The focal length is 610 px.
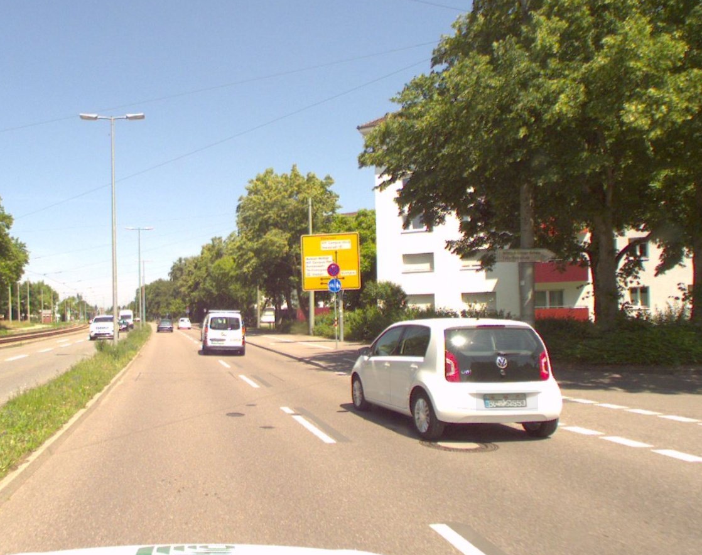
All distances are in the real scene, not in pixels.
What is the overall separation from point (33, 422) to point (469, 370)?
5.18 meters

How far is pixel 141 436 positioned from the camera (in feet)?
23.3

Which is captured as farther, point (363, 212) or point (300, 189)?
point (363, 212)

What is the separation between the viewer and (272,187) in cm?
4525

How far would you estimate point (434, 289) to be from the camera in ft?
140

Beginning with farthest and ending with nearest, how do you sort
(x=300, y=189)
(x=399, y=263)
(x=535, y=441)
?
(x=300, y=189)
(x=399, y=263)
(x=535, y=441)

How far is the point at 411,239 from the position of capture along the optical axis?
142 ft

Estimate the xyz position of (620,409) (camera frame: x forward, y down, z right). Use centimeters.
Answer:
(1086, 205, 389)

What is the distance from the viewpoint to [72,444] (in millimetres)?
6446

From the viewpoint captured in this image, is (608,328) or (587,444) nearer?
(587,444)

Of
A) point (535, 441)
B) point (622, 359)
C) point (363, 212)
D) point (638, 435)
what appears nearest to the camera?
point (535, 441)

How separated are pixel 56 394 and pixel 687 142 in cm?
1403

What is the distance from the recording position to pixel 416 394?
321 inches

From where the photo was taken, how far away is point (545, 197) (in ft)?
66.2

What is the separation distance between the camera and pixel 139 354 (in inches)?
898

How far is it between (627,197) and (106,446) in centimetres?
1824

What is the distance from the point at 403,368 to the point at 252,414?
2.38 meters

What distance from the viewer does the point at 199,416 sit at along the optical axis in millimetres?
8702

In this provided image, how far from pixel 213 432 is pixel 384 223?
36849mm

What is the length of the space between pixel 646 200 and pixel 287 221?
38.4m

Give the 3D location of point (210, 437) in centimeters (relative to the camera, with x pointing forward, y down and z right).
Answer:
(720, 194, -173)

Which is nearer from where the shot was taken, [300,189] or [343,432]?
[343,432]

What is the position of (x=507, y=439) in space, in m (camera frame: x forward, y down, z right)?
(7.85, 1.90, 1.69)
